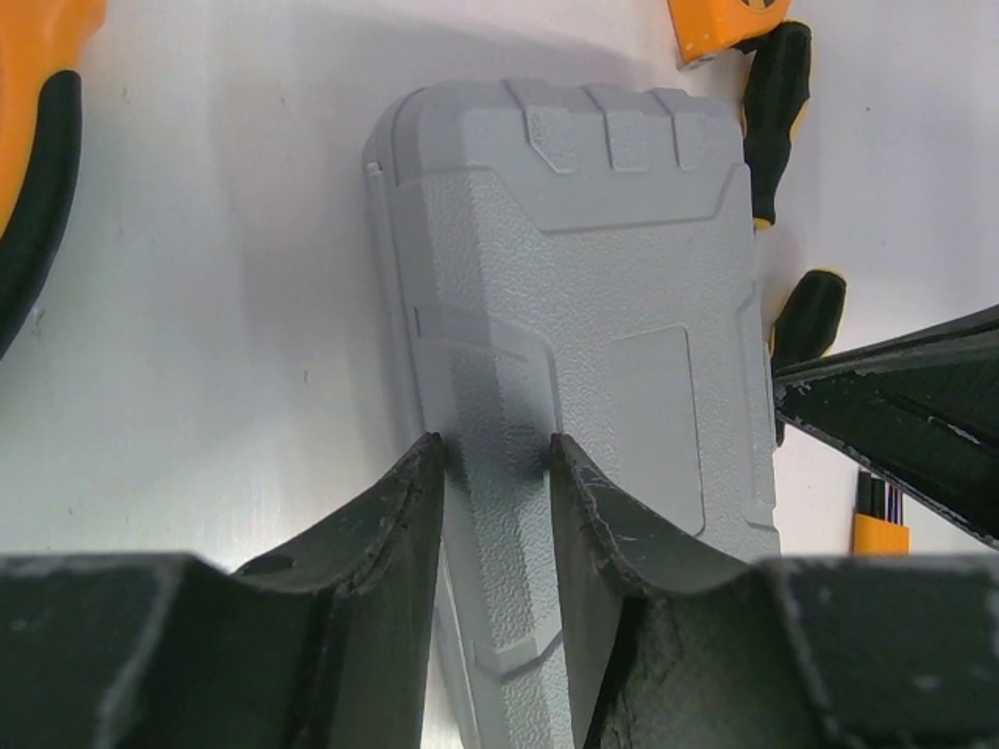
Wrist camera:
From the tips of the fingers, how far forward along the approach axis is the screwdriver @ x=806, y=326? 10.3 cm.
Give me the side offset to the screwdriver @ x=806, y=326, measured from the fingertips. Right by 13.5 cm.
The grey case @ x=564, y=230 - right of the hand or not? Yes.
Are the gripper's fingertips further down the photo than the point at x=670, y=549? No.
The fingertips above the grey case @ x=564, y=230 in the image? No.
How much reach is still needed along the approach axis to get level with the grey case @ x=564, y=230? 4.2 cm.
